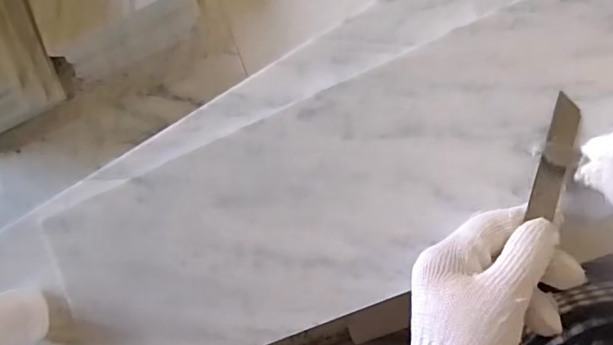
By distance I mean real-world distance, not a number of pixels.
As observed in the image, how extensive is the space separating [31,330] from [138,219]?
0.428 ft

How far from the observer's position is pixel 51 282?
47.8 cm

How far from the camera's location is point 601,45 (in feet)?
1.043

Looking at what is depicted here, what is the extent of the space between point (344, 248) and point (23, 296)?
27.0 cm

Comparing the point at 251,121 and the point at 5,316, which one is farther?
the point at 5,316

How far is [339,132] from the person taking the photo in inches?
15.06

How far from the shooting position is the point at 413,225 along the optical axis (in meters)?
0.367

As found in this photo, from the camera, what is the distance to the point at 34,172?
703 millimetres

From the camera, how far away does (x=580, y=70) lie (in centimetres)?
32.4

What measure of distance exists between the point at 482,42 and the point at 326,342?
37.4cm

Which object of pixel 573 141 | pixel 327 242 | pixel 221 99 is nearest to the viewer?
pixel 573 141

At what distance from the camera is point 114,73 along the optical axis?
2.112ft

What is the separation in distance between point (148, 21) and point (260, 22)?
0.108 meters

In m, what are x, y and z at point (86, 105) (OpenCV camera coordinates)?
(-0.236, -0.074, 0.674)

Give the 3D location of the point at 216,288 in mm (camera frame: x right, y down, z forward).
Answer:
(-63, 85, 425)

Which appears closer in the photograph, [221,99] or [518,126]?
[518,126]

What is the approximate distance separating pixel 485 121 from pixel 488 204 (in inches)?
2.18

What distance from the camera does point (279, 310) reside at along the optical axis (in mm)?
404

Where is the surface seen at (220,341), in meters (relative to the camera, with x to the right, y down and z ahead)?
(-0.060, 0.125, 0.427)

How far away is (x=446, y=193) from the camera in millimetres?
359

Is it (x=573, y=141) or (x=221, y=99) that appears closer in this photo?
(x=573, y=141)

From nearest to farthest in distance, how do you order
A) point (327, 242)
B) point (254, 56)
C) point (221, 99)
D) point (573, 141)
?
point (573, 141) < point (327, 242) < point (221, 99) < point (254, 56)

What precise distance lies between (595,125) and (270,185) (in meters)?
0.222
